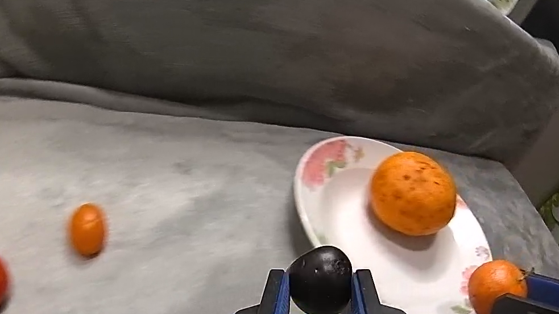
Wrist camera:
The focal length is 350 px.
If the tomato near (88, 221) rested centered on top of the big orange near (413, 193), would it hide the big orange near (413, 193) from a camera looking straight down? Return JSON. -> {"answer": "no"}
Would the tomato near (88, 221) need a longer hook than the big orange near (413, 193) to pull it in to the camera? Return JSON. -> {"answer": "no"}
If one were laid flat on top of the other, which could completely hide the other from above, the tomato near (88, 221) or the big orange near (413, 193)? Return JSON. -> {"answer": "the big orange"}
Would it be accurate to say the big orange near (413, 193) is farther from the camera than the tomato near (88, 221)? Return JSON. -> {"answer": "yes"}
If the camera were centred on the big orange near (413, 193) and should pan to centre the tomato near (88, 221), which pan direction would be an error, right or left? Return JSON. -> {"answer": "right"}
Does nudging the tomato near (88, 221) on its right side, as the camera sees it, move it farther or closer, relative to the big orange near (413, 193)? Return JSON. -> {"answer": "farther"}
